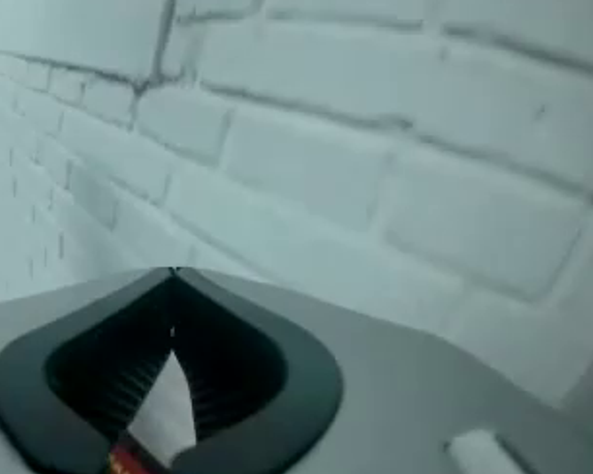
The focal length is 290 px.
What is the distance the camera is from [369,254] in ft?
0.673

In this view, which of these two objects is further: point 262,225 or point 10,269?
point 10,269

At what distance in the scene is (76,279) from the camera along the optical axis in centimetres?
33.7

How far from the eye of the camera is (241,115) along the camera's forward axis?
207 mm

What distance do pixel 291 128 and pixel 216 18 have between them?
4.69 inches

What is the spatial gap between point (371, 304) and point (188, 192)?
16.1 centimetres

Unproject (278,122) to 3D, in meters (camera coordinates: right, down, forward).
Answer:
(-0.010, -0.079, 0.199)

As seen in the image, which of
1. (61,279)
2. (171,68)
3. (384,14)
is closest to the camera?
(384,14)

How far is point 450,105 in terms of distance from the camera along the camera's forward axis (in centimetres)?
16.5

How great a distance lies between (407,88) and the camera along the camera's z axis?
6.65 inches

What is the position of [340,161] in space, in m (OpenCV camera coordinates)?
(0.029, -0.047, 0.194)

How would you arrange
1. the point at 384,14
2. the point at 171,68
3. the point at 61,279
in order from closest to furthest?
the point at 384,14
the point at 171,68
the point at 61,279

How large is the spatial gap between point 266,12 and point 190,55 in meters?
0.078

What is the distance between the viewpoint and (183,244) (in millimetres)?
251

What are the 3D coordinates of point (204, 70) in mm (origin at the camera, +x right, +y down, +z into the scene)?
(-70, -137, 208)

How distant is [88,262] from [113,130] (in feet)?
0.588

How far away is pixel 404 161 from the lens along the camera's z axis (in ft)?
0.597

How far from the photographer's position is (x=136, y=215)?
0.866 feet

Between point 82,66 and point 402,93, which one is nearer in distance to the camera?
point 402,93

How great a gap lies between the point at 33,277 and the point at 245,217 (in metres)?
0.471

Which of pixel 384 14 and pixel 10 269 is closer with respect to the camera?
pixel 384 14

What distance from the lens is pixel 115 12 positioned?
0.710ft

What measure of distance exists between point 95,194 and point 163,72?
6.67 inches
